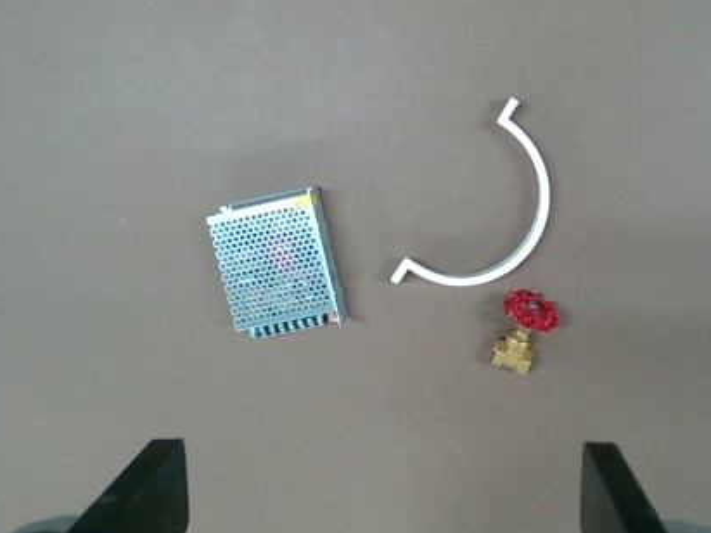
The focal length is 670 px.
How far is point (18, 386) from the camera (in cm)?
67.8
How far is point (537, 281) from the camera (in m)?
0.630
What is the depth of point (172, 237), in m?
0.649
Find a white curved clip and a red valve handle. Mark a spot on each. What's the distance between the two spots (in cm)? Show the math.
White curved clip: pixel (507, 123), depth ≈ 59.4 cm
Red valve handle: pixel (537, 314), depth ≈ 59.7 cm
Difference across the image ≈ 17.1 cm
Depth difference = 59.7 − 59.4 = 0.3 cm
Straight-line distance = √(difference across the image² + depth difference²) = √(17.1² + 0.3²) = 17.1 cm
